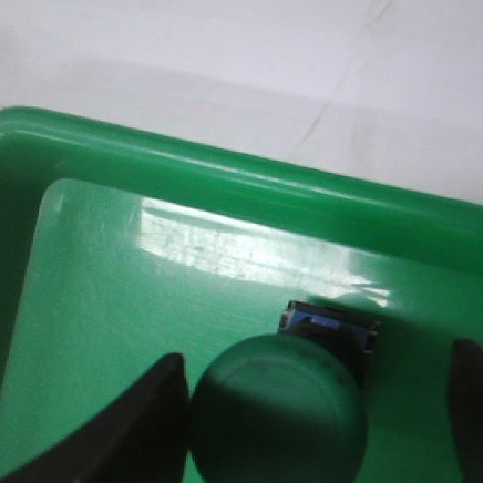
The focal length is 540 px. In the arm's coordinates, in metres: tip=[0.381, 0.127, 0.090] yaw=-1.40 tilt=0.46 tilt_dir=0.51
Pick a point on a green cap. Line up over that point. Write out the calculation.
Green cap: at (279, 424)
Spot straight below the gripper: (326, 389)
Error right in the picture: about -0.008 m
Error up in the picture: about -0.006 m
Picture right, in the arm's axes = (cos(yaw), sin(yaw)) = (cos(-1.40), sin(-1.40)) = (0.170, -0.985)
Picture up, in the arm's axes = (-sin(yaw), cos(yaw)) = (0.985, 0.170)
Move = error right * picture right + error up * picture up = -0.008 * (0.170, -0.985) + (-0.006) * (0.985, 0.170) = (-0.007, 0.007) m
New position = tip + move = (0.381, 0.127) + (-0.007, 0.007) = (0.374, 0.134) m
Length of the move = sqrt((-0.007)^2 + 0.007^2) = 0.010 m
Lined up before moving (within 0.02 m)? 0.010 < 0.02, so yes
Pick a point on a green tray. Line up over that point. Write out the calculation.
Green tray: at (120, 246)
Spot straight below the gripper: (326, 389)
Error right in the picture: about -0.088 m
Error up in the picture: about 0.037 m
Picture right, in the arm's axes = (cos(yaw), sin(yaw)) = (cos(-1.40), sin(-1.40)) = (0.170, -0.985)
Picture up, in the arm's axes = (-sin(yaw), cos(yaw)) = (0.985, 0.170)
Move = error right * picture right + error up * picture up = -0.088 * (0.170, -0.985) + 0.037 * (0.985, 0.170) = (0.021, 0.093) m
New position = tip + move = (0.381, 0.127) + (0.021, 0.093) = (0.402, 0.220) m
Length of the move = sqrt(0.021^2 + 0.093^2) = 0.095 m
Lined up before moving (within 0.02 m)? 0.095 >= 0.02, so no
